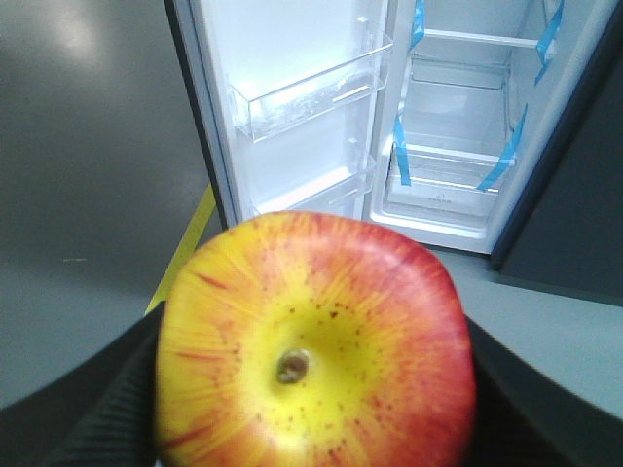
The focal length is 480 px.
Which is further off, the spot at 239,368 or the spot at 512,237?
Answer:
the spot at 512,237
For this image, determine the depth of the spot at 373,176.
Answer:
approximately 107.7 centimetres
Who's closer to the camera, the spot at 263,166 or the spot at 35,171?
Answer:
the spot at 263,166
Please give distance of the spot at 287,316 from the spot at 381,449.
Answer:
approximately 2.8 centimetres
Check whether the distance from the camera to the spot at 381,449 exceeds 4 centimetres.
Answer:
yes
Say the depth of the spot at 287,316.
Answer:
approximately 9.2 centimetres
